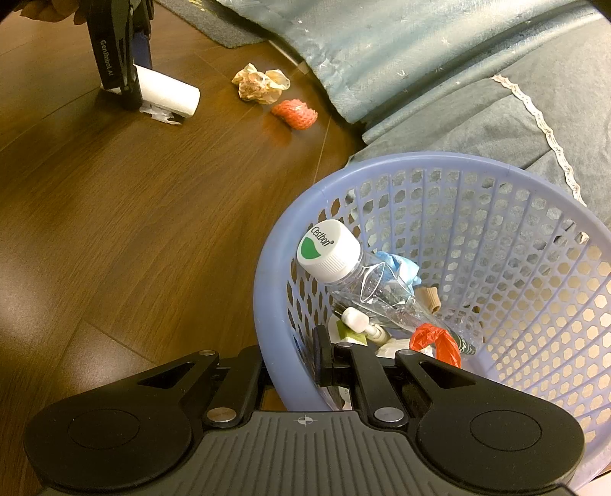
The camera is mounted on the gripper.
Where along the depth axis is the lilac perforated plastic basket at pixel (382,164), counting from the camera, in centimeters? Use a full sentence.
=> Along the camera's viewing axis, the lilac perforated plastic basket at pixel (382,164) is 15.4 centimeters out.
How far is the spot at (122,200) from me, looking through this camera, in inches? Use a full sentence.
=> Seen from the camera, the spot at (122,200) lies at a depth of 6.7 inches.
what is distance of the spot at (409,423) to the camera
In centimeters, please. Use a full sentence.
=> In this image, the depth of the spot at (409,423) is roughly 5.3 centimeters.
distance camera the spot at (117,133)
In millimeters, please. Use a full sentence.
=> From the lens, the spot at (117,133) is about 183 millimeters away.
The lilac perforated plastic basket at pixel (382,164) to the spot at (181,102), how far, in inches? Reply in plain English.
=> Straight-line distance, the lilac perforated plastic basket at pixel (382,164) to the spot at (181,102): 7.5 inches.
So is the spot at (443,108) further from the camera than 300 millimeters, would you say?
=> Yep.
